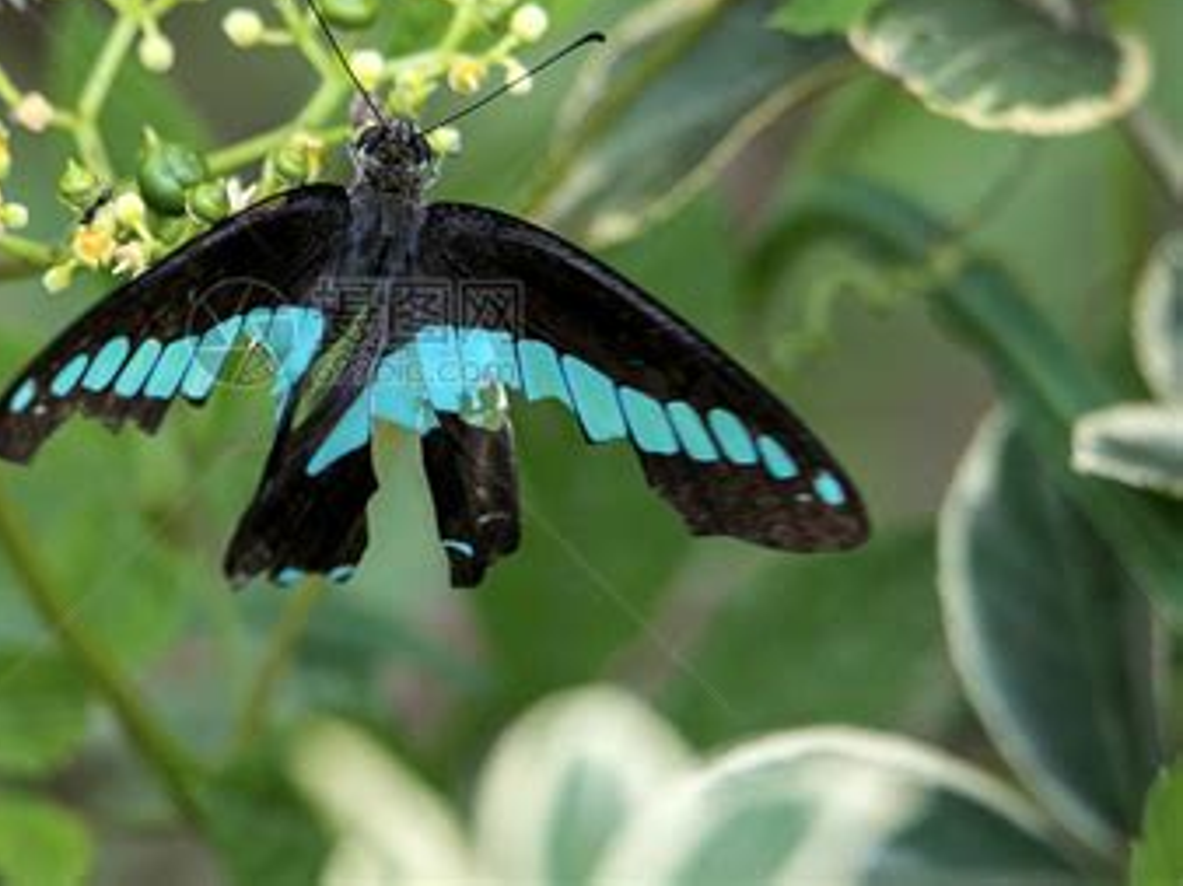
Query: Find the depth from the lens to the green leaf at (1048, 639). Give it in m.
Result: 0.364 meters
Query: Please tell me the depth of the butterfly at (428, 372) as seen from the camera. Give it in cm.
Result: 30.0 centimeters
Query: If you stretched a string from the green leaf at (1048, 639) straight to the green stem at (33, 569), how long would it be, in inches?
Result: 4.0 inches
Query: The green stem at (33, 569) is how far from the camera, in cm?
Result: 33.1 centimeters
